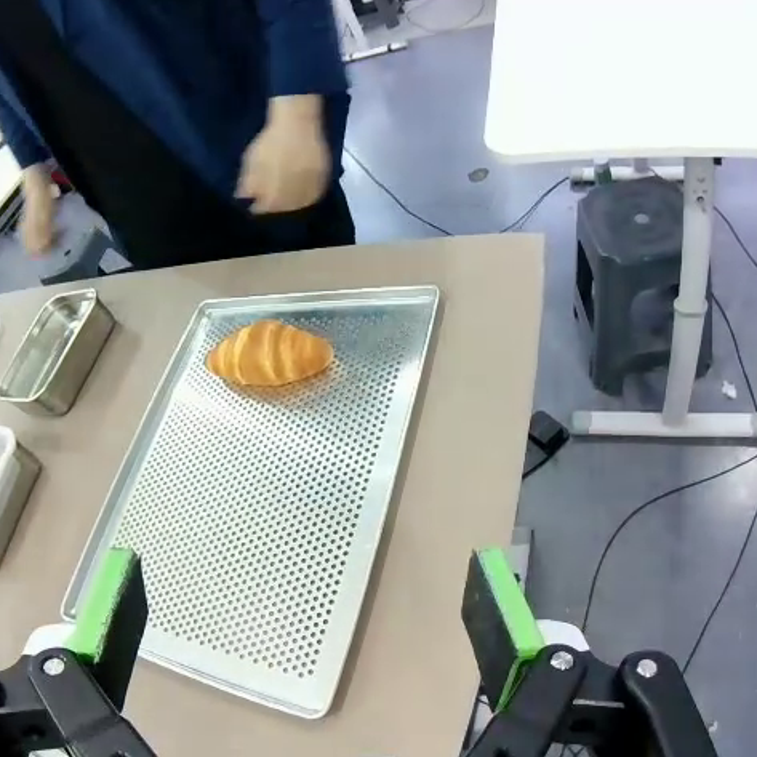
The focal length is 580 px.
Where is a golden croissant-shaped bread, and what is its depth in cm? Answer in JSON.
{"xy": [269, 352], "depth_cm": 55.7}
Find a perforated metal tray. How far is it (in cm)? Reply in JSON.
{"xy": [248, 496], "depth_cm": 52.2}
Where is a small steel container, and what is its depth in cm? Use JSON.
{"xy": [48, 388], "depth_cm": 68.2}
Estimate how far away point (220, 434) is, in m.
0.58
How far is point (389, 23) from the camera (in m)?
3.23
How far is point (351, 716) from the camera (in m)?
0.38
